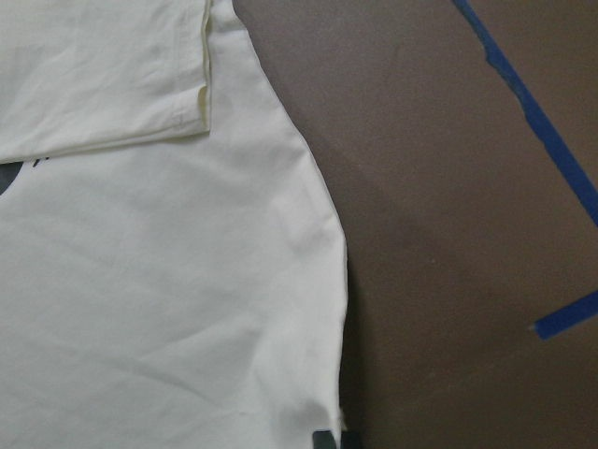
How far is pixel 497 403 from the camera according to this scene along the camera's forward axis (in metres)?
0.219

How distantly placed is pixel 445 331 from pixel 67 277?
22.7 centimetres

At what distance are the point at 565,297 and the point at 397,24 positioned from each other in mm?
178

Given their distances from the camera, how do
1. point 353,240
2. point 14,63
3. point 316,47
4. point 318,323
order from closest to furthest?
1. point 318,323
2. point 353,240
3. point 316,47
4. point 14,63

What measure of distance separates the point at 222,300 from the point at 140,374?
6.5cm

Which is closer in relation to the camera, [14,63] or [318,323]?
[318,323]

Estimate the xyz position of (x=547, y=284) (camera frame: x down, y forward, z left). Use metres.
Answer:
(0.032, 0.223, -0.127)

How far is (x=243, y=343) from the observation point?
0.245m

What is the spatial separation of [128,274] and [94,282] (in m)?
0.023

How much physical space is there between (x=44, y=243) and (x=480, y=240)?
264 mm

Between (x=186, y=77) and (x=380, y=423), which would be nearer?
(x=380, y=423)

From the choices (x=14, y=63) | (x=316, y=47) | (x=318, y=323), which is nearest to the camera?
(x=318, y=323)

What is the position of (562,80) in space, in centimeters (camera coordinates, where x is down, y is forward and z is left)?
(-7.8, 23.6, -14.4)

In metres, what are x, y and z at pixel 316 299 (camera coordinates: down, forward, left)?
(0.041, 0.228, -0.009)

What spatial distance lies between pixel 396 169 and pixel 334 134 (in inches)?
1.66

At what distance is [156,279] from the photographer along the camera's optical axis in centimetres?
26.0

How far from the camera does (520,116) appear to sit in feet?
0.778

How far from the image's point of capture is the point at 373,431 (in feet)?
0.745

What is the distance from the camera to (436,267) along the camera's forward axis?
234 millimetres

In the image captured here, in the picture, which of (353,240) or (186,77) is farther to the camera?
(186,77)

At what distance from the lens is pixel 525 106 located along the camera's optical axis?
0.779 feet

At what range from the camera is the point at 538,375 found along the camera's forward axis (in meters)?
0.218

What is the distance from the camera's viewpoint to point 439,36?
0.251 metres
